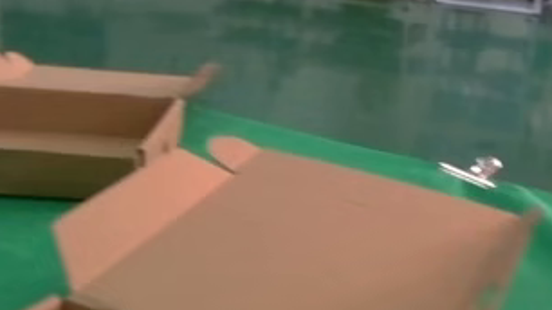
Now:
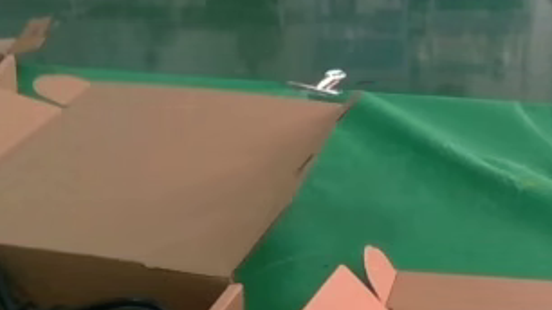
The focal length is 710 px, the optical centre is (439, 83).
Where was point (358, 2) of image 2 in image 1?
[479, 60]
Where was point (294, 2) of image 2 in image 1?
[418, 51]
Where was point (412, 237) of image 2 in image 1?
out of view
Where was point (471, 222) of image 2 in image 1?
out of view
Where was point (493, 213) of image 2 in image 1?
out of view
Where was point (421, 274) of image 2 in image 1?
out of view
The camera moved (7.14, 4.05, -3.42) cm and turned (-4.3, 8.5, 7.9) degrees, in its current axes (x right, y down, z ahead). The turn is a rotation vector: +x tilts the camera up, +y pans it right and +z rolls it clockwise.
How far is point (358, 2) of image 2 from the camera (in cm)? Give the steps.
In image 1: (479, 60)
Lens distortion: small
With the camera's turn undone = (479, 60) rotated by (4.3, -8.5, -7.9) degrees = (366, 8)
Disparity in x = 366 - 358 = 8 px, too small to triangulate
Depth by eye ≈ 402.5 cm
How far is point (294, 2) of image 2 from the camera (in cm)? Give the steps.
In image 1: (418, 51)
Lens distortion: small
With the camera's turn undone = (418, 51) rotated by (4.3, -8.5, -7.9) degrees = (303, 7)
Disparity in x = 303 - 294 = 9 px, too small to triangulate
Depth by eye ≈ 401.2 cm
